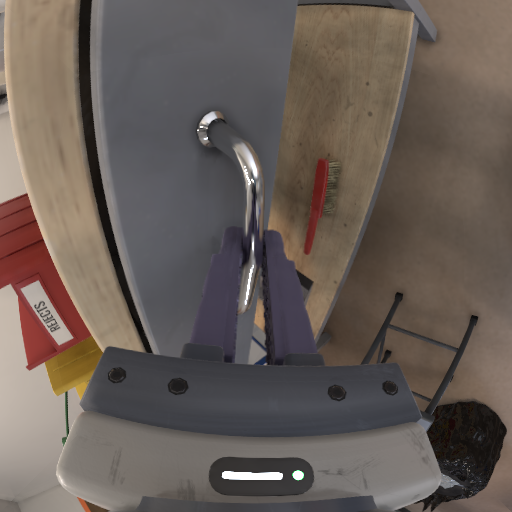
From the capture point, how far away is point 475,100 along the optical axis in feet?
1.51

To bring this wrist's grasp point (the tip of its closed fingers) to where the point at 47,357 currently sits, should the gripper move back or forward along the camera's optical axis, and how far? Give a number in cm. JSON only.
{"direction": "forward", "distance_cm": 8.9}

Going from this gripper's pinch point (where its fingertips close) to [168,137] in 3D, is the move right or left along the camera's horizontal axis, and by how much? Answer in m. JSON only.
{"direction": "left", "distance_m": 0.041}

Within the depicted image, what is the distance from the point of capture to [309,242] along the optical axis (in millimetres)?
734

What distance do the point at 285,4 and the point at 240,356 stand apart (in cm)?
36.0

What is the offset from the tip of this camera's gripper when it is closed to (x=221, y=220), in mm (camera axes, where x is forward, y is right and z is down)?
(8, -21, -14)

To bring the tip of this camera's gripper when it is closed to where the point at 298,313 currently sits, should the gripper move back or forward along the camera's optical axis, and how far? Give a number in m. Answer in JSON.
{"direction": "back", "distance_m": 0.072}

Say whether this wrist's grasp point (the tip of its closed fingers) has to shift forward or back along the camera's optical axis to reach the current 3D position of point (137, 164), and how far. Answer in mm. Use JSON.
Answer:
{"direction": "back", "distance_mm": 54}

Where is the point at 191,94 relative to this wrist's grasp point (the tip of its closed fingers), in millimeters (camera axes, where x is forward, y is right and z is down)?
(-57, -29, -70)

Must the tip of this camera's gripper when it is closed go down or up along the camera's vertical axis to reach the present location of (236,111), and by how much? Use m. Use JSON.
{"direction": "up", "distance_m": 0.072}

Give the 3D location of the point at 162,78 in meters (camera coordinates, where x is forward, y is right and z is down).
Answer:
(0.097, -0.042, -0.081)

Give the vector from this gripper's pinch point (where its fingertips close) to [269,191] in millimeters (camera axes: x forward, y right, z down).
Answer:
(27, 13, -38)

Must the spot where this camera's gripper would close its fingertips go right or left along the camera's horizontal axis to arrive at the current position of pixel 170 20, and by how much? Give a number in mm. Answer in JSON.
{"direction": "left", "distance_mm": 35}

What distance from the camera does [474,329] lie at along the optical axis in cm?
69.0

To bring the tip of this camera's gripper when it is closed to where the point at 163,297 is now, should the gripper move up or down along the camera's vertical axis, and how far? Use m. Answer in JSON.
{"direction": "down", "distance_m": 0.039}

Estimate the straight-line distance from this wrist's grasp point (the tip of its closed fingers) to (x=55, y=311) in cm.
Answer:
25.4

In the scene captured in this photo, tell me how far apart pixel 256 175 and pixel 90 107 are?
1.553ft

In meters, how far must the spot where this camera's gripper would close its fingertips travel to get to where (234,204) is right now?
0.03

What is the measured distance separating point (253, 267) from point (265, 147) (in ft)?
0.27

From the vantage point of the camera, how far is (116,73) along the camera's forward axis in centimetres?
8.1
